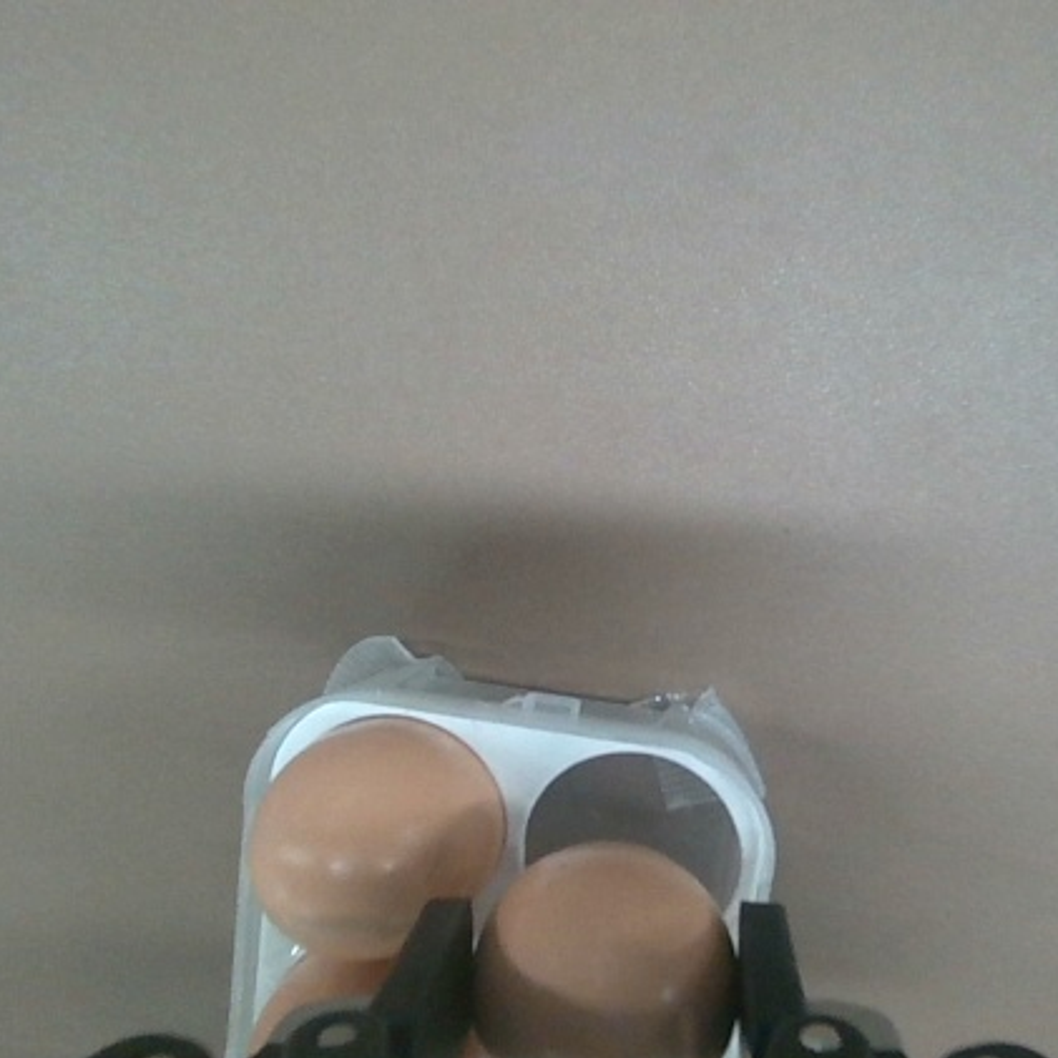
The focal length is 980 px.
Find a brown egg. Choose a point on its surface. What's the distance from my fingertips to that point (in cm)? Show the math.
Where the fingertips would meet: pixel (610, 961), depth ≈ 16.4 cm
Brown egg: pixel (385, 818), depth ≈ 17.1 cm
Forward = object depth - fingertip depth = 17.1 - 16.4 = 0.7 cm
Right of the fingertips ≈ -4.0 cm
Down from the fingertips ≈ -2.3 cm
Total distance = √(forward² + right² + down²) = √(0.7² + (-4.0)² + (-2.3)²) = 4.7 cm
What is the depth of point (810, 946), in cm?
22.2
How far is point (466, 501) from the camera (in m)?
0.210
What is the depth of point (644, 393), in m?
0.205
